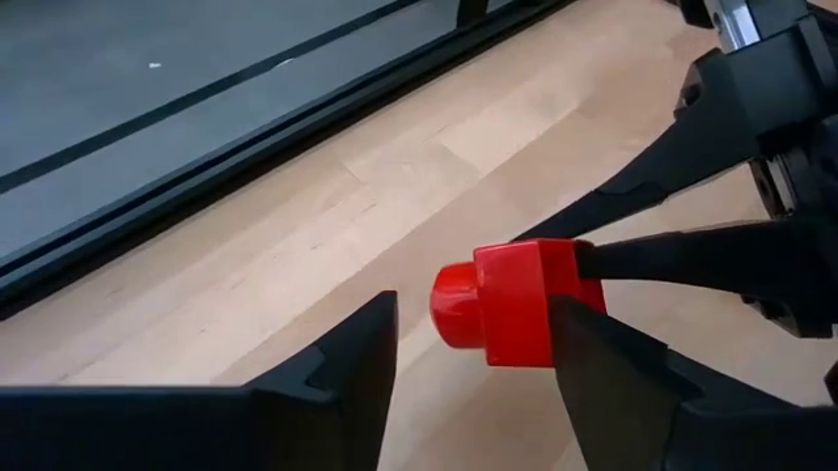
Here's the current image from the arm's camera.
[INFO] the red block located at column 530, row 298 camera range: 11.1 centimetres.
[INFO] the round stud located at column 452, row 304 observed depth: 12.2 centimetres.
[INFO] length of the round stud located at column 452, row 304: 2.5 centimetres.
